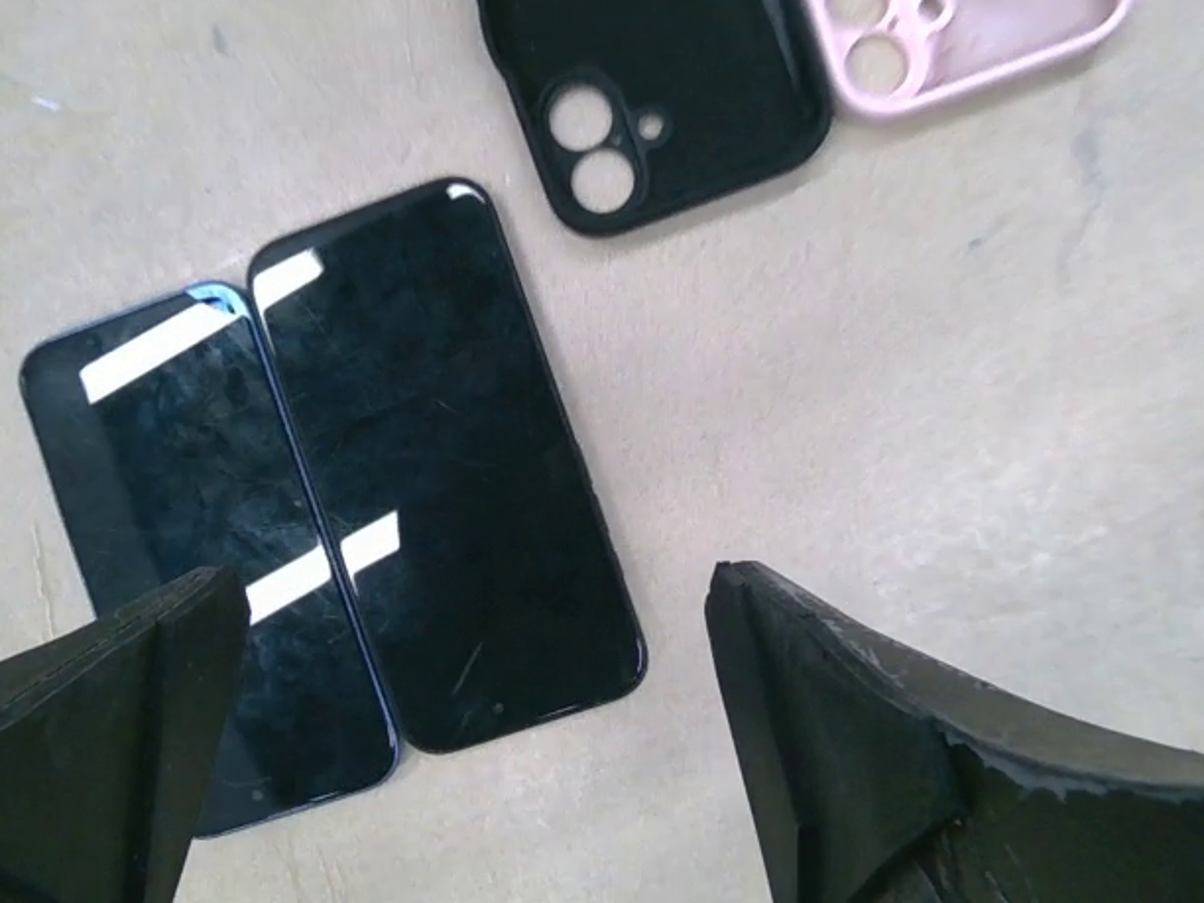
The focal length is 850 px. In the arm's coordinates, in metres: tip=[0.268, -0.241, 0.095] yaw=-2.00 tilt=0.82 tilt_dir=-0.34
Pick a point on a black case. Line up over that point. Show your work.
Black case: at (671, 77)
Going straight down, the gripper lands at: (523, 527)
Error right in the picture ≈ 0.038 m
Error up in the picture ≈ 0.119 m
Picture right, in the arm's axes = (cos(yaw), sin(yaw)) = (cos(-2.00), sin(-2.00)) = (-0.416, -0.909)
Picture up, in the arm's axes = (-sin(yaw), cos(yaw)) = (0.909, -0.416)
Move = error right × picture right + error up × picture up = 0.038 × (-0.416, -0.909) + 0.119 × (0.909, -0.416) = (0.092, -0.084) m
New position = tip + move = (0.268, -0.241) + (0.092, -0.084) = (0.360, -0.325) m
Length of the move = √(0.092² + (-0.084)²) = 0.125 m
Lined up to begin with (within 0.02 m)? 0.125 ≥ 0.02, so no
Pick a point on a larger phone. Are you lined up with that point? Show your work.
Larger phone: at (445, 453)
Going straight down, the gripper lands at: (523, 527)
Error right in the picture ≈ -0.021 m
Error up in the picture ≈ 0.020 m
Picture right, in the arm's axes = (cos(yaw), sin(yaw)) = (cos(-2.00), sin(-2.00)) = (-0.416, -0.909)
Picture up, in the arm's axes = (-sin(yaw), cos(yaw)) = (0.909, -0.416)
Move = error right × picture right + error up × picture up = -0.021 × (-0.416, -0.909) + 0.020 × (0.909, -0.416) = (0.027, 0.011) m
New position = tip + move = (0.268, -0.241) + (0.027, 0.011) = (0.295, -0.230) m
Length of the move = √(0.027² + 0.011²) = 0.029 m
Lined up (within 0.02 m)? 0.029 ≥ 0.02, so no
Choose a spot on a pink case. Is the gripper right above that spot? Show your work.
Pink case: at (966, 18)
Going straight down, the gripper lands at: (523, 527)
Error right in the picture ≈ 0.115 m
Error up in the picture ≈ 0.134 m
Picture right, in the arm's axes = (cos(yaw), sin(yaw)) = (cos(-2.00), sin(-2.00)) = (-0.416, -0.909)
Picture up, in the arm's axes = (-sin(yaw), cos(yaw)) = (0.909, -0.416)
Move = error right × picture right + error up × picture up = 0.115 × (-0.416, -0.909) + 0.134 × (0.909, -0.416) = (0.074, -0.160) m
New position = tip + move = (0.268, -0.241) + (0.074, -0.160) = (0.342, -0.401) m
Length of the move = √(0.074² + (-0.160)²) = 0.176 m
Lined up (within 0.02 m)? 0.176 ≥ 0.02, so no
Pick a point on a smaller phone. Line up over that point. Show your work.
Smaller phone: at (193, 530)
Going straight down, the gripper lands at: (523, 527)
Error right in the picture ≈ -0.092 m
Error up in the picture ≈ -0.001 m
Picture right, in the arm's axes = (cos(yaw), sin(yaw)) = (cos(-2.00), sin(-2.00)) = (-0.416, -0.909)
Picture up, in the arm's axes = (-sin(yaw), cos(yaw)) = (0.909, -0.416)
Move = error right × picture right + error up × picture up = -0.092 × (-0.416, -0.909) + (-0.001) × (0.909, -0.416) = (0.037, 0.084) m
New position = tip + move = (0.268, -0.241) + (0.037, 0.084) = (0.305, -0.157) m
Length of the move = √(0.037² + 0.084²) = 0.092 m
Lined up to begin with (within 0.02 m)? 0.092 ≥ 0.02, so no
